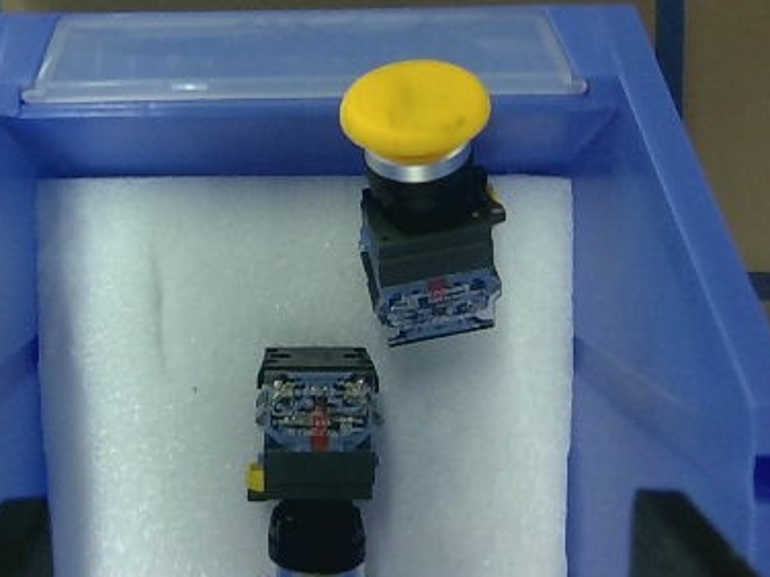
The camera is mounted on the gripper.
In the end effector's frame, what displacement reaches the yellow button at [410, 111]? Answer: 0.026 meters to the right, then 0.065 meters up, then 0.092 meters forward
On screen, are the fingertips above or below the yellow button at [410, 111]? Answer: below
